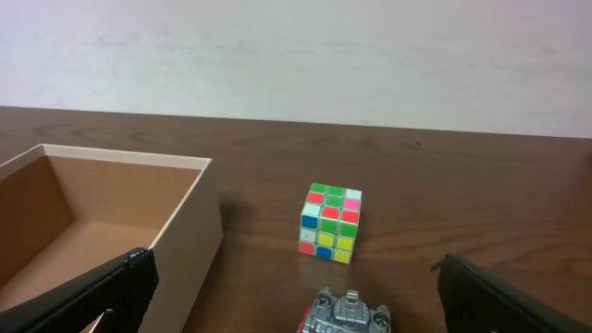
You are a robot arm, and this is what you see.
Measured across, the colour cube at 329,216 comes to 5.4 centimetres.
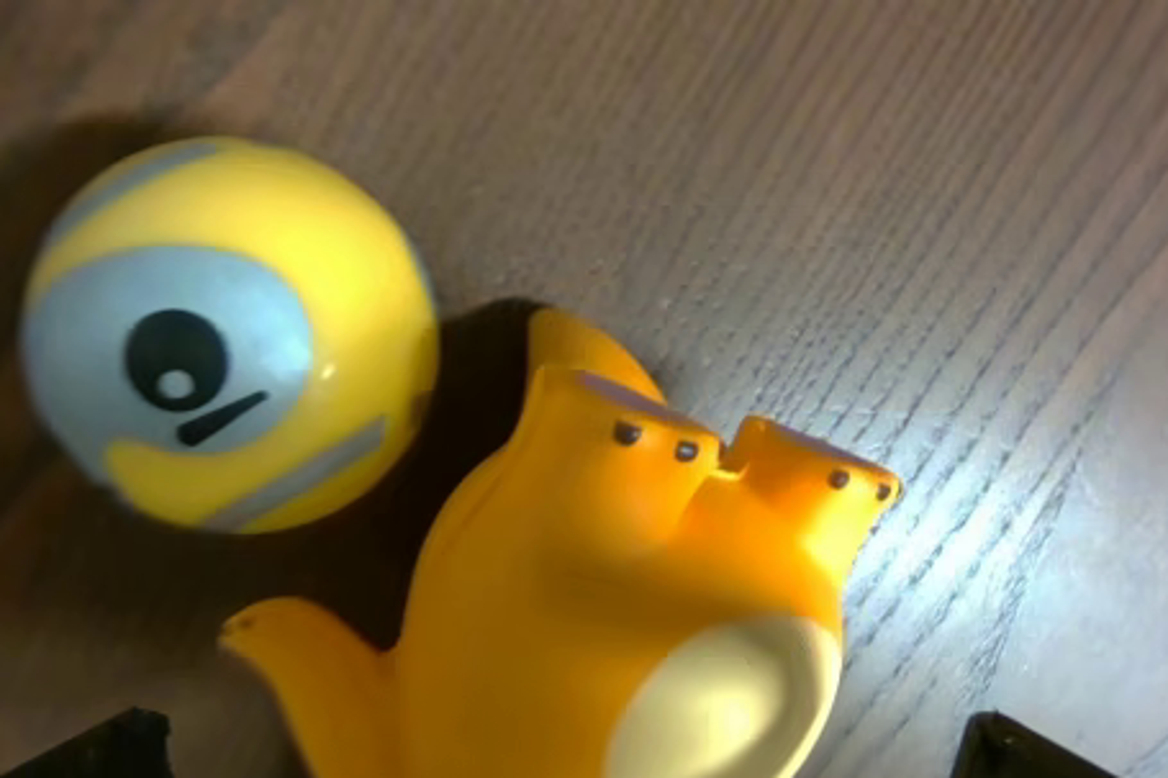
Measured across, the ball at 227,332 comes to 5.5 centimetres.
